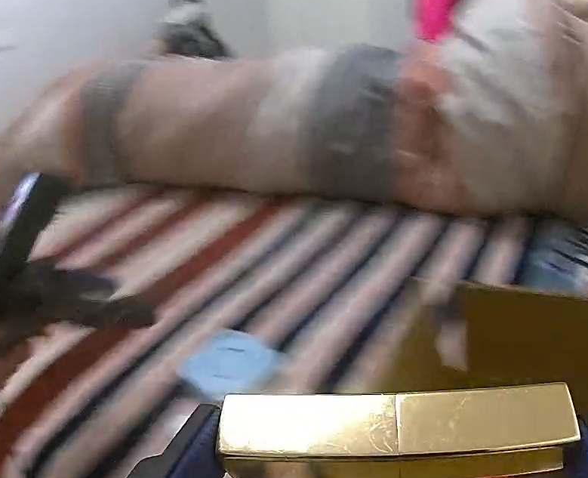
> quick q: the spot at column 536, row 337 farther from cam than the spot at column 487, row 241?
no
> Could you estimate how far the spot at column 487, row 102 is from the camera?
approximately 21.9 inches
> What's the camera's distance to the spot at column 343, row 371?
approximately 17.4 inches
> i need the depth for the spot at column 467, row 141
approximately 23.5 inches
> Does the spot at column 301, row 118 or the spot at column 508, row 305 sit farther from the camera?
the spot at column 301, row 118
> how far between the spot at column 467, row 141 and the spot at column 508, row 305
approximately 16.3 inches
